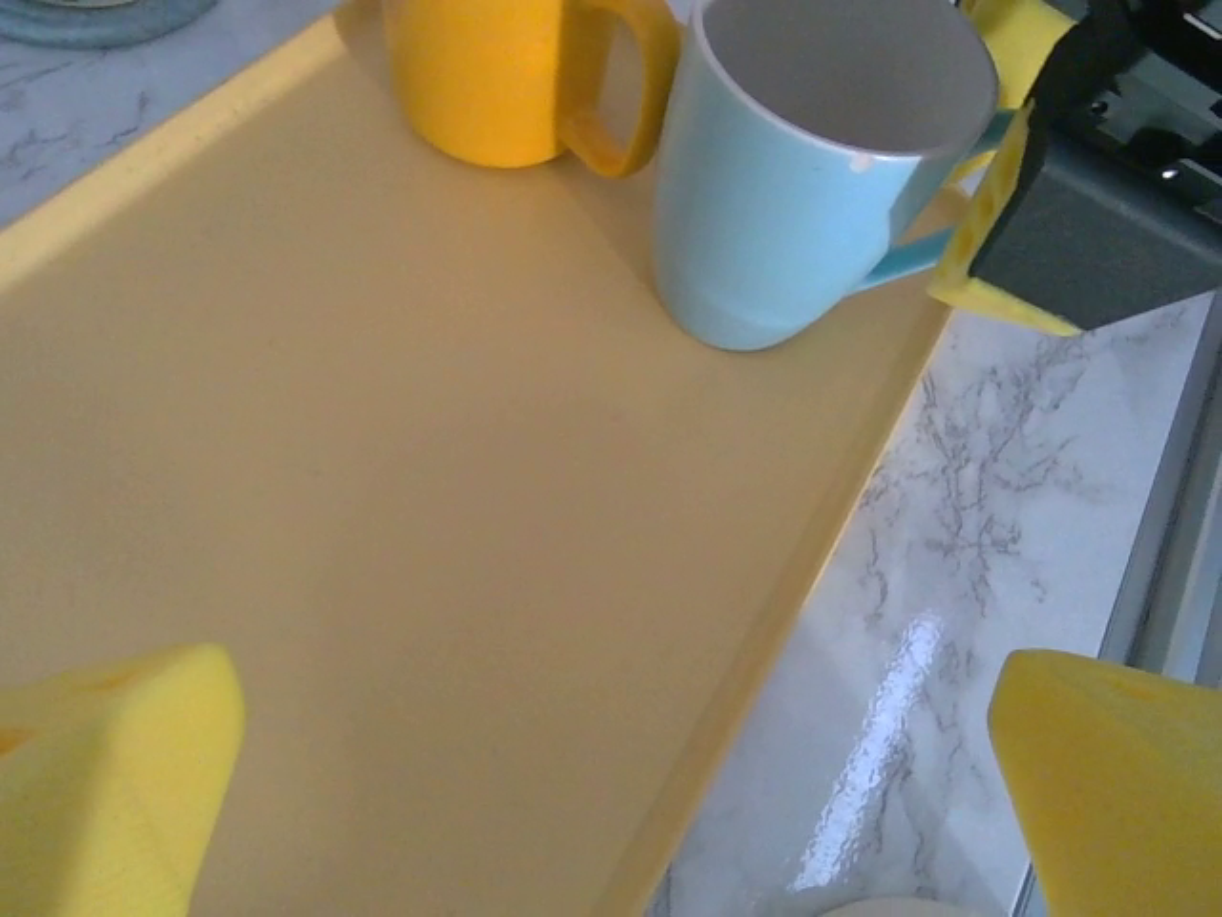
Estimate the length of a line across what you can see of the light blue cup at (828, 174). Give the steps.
True span ≈ 8.1 cm
Edge pixels: (659, 174), (948, 174)
Span in the image = 948 − 659 = 289 px
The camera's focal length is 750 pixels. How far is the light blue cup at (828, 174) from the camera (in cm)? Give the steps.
Depth = focal length × true span / span in the image = 750 × 8.1 / 289 = 21.0 cm
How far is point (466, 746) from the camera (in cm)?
20.1
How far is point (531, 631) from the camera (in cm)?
21.7
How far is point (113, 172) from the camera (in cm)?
24.8
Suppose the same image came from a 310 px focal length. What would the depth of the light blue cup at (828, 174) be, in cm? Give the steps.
Depth = focal length × true span / span in the image = 310 × 8.1 / 289 = 8.7 cm
